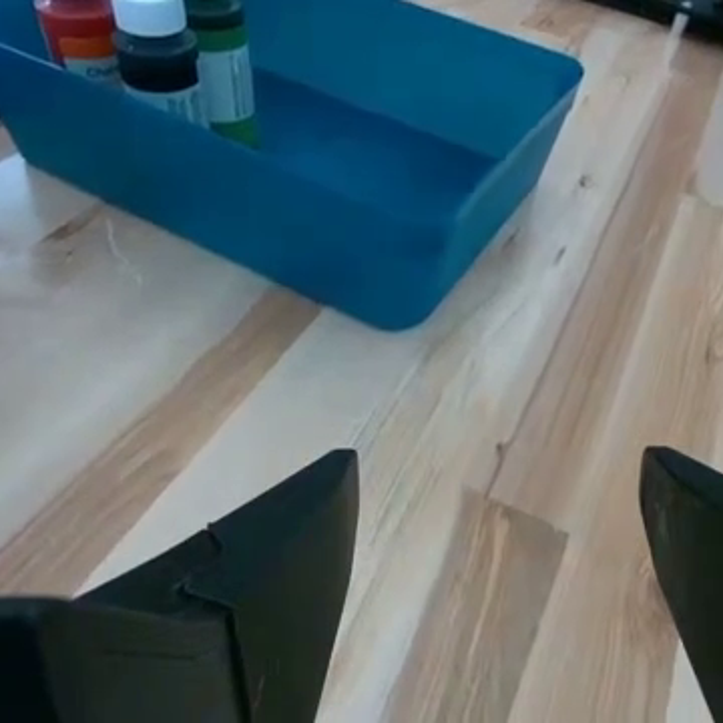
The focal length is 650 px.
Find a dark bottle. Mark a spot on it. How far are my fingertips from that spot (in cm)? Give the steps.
Where the fingertips would meet: pixel (506, 482), depth ~ 11.0 cm
Dark bottle: pixel (153, 37), depth ~ 26.3 cm
Forward = object depth - fingertip depth = 26.3 - 11.0 = 15.3 cm
Right of the fingertips ~ -12.9 cm
Down from the fingertips ~ -15.4 cm
Total distance = sqrt(forward**2 + right**2 + down**2) = sqrt(15.3**2 + (-12.9)**2 + (-15.4)**2) = 25.3 cm
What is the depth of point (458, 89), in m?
0.381
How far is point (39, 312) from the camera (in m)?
0.265
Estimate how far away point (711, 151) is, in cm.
44.7
